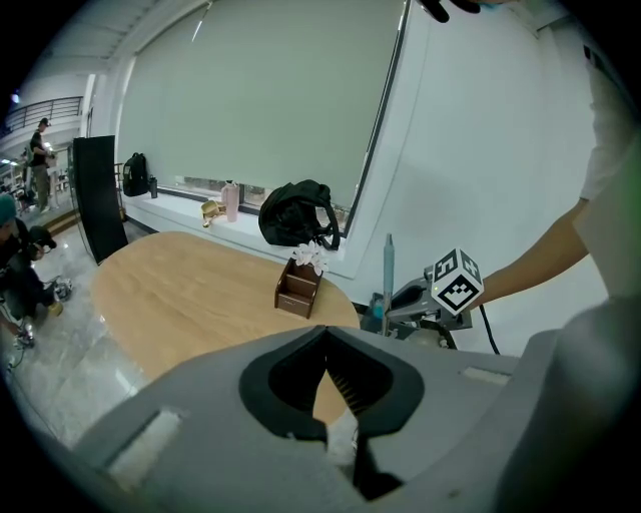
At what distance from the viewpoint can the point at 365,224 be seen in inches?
28.02

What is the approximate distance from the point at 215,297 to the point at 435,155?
98.4cm

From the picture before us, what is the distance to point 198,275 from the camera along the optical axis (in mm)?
411

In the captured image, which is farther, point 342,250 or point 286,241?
point 342,250

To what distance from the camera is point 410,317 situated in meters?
0.260

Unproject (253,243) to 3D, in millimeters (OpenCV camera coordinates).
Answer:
(-419, -63, 880)

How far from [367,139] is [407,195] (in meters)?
0.401

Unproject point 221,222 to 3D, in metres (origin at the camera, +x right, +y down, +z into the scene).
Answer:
(-0.671, -0.210, 0.893)

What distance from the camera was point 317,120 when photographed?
2.260 ft

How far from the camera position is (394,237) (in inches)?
28.36

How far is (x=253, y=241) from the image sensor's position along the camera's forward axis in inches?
34.32

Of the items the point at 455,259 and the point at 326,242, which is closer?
the point at 455,259

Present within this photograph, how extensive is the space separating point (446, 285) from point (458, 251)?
0.061 m

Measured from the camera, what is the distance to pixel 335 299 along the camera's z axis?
0.479m

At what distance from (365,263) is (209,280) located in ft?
2.354

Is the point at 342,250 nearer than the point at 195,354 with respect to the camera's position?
No

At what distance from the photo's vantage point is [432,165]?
1.737ft

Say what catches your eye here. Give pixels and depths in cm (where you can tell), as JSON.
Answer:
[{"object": "broom", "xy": [388, 270]}, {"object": "table", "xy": [191, 292], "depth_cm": 35.0}]
